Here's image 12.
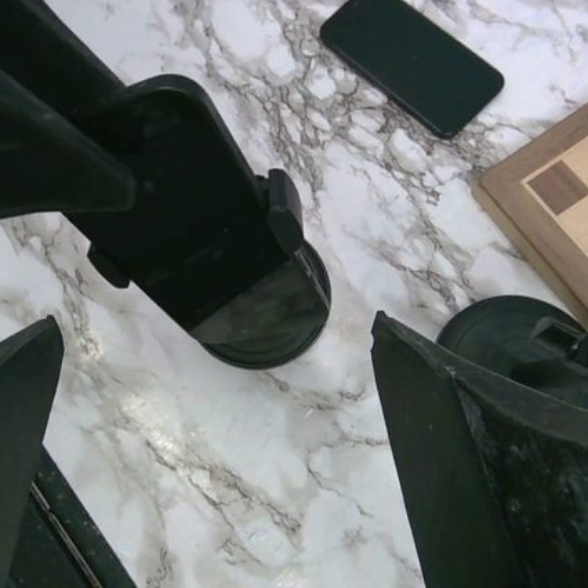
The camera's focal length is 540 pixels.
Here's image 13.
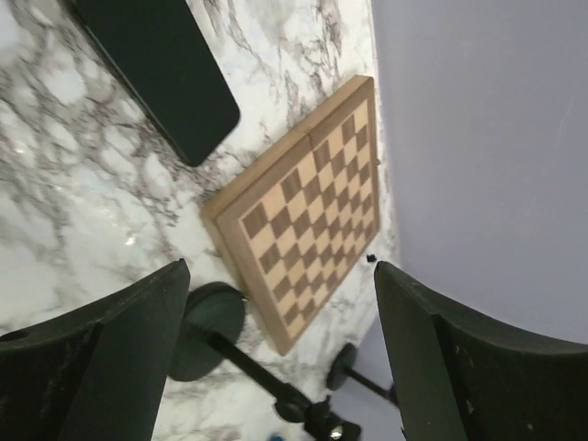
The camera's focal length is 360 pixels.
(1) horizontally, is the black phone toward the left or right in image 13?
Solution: left
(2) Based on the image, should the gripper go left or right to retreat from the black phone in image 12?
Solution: left
